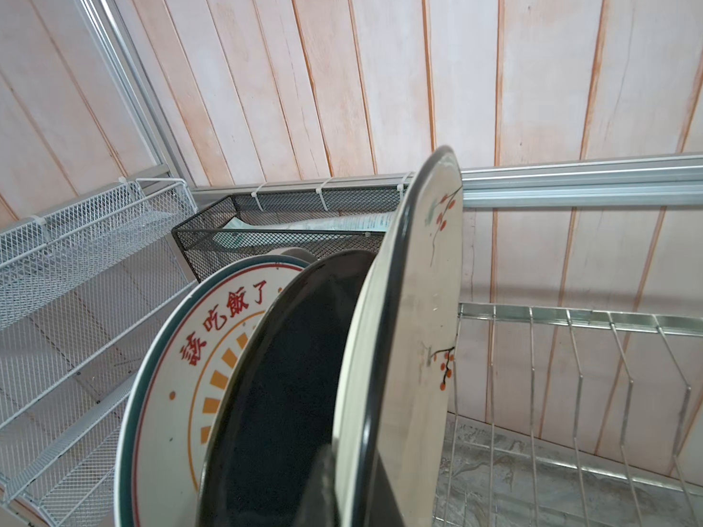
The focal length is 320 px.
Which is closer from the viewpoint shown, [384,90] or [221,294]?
[221,294]

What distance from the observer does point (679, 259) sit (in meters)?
0.32

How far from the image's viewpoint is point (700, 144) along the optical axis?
273mm

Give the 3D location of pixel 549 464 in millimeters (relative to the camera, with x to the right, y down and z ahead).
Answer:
(276, 263, 443)

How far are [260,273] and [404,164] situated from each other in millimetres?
267

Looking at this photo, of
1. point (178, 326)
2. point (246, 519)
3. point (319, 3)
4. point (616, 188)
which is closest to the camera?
point (246, 519)

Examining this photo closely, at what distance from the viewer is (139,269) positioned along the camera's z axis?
51.7 cm

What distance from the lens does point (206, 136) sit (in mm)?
506

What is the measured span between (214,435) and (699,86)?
39.4 centimetres

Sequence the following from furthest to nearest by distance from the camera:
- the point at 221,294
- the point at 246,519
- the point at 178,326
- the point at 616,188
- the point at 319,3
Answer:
1. the point at 319,3
2. the point at 616,188
3. the point at 221,294
4. the point at 178,326
5. the point at 246,519

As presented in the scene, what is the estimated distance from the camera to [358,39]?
352 millimetres

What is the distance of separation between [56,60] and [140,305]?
0.33 m

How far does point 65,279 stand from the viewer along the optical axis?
12.98 inches

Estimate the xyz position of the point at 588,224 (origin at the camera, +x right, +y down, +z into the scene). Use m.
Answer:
(0.244, -0.036, 0.337)

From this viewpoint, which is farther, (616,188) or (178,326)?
(616,188)

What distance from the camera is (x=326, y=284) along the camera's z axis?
14.9cm

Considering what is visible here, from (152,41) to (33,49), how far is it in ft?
0.45

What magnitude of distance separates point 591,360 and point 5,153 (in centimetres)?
75.7

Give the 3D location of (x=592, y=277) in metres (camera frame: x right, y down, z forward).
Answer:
(0.265, 0.015, 0.358)

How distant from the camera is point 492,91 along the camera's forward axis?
32.1 cm

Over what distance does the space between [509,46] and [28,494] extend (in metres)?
0.65

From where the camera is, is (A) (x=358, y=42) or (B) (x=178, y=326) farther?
(A) (x=358, y=42)

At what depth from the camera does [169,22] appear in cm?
43.5
